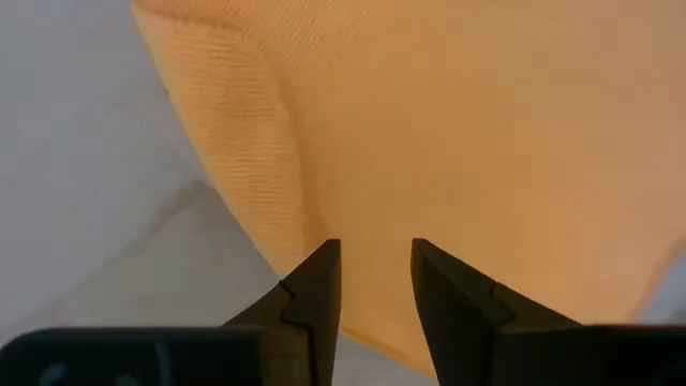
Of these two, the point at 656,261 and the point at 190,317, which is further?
the point at 656,261

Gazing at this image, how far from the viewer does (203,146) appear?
4.81 inches

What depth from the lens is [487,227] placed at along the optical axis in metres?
0.173

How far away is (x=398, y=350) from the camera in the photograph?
6.87 inches

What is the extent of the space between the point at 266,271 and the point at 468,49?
13.2cm

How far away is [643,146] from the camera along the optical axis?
0.185 metres

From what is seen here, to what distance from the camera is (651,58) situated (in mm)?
175

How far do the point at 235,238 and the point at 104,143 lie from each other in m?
0.060

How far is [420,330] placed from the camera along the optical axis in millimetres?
176

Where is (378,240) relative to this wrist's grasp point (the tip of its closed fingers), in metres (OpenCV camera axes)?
(0.005, 0.001, 0.051)

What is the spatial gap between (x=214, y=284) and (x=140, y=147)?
0.204 feet

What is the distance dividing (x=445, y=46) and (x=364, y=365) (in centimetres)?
15.4

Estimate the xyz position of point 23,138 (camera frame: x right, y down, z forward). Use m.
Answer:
(-0.113, -0.020, 0.121)

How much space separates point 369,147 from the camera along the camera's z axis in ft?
0.495

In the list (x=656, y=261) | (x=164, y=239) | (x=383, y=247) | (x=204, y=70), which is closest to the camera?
(x=204, y=70)

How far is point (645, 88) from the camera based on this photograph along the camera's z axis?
0.178m

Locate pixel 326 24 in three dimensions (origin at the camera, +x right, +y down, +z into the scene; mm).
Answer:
(-8, -68, 136)

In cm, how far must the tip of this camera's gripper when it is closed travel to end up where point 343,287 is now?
5.7

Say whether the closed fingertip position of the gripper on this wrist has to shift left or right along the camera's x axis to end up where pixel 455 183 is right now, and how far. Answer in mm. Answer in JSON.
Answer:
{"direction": "right", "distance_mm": 42}

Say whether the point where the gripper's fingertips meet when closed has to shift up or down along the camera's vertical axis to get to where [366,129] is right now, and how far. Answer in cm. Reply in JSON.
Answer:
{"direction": "up", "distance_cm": 4.8}

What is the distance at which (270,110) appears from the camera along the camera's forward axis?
13.0 cm

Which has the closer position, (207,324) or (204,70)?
(204,70)

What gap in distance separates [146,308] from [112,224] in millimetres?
37

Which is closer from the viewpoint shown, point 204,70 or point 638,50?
point 204,70

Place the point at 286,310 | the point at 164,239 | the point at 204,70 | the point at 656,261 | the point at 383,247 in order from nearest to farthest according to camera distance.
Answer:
the point at 286,310 < the point at 204,70 < the point at 164,239 < the point at 383,247 < the point at 656,261

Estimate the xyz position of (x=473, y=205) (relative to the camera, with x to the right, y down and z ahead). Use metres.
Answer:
(0.062, 0.004, 0.169)

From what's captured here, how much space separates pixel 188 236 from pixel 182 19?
8.0cm
